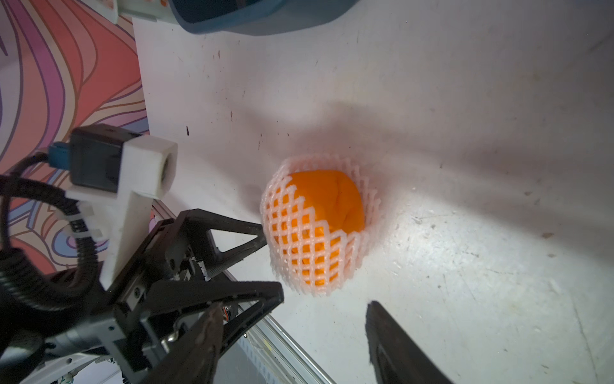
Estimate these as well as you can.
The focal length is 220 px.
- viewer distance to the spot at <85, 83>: 437mm
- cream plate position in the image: not in this picture
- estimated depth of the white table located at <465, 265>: 130mm
